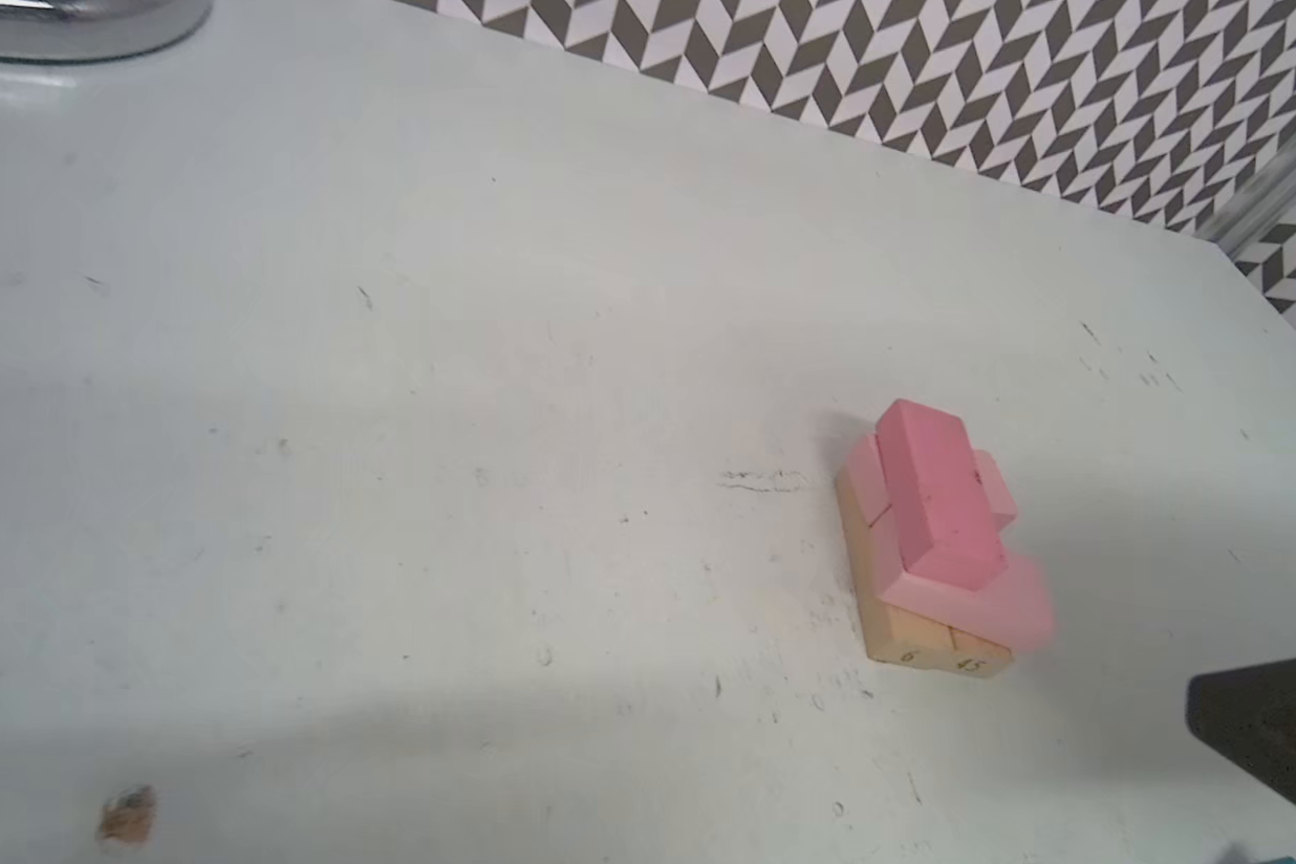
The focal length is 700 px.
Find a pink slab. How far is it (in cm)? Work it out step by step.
Pixel: (945, 526)
Opposite edges: (903, 400), (962, 587)
Span in pixels = √((962 − 903)² + (587 − 400)²) = 196 px
True span ≈ 6.6 cm
Depth = focal length × true span ÷ span in pixels = 700 × 6.6 ÷ 196 = 23.6 cm
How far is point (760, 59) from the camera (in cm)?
45.6
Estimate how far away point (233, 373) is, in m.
0.210
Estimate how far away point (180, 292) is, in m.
0.221
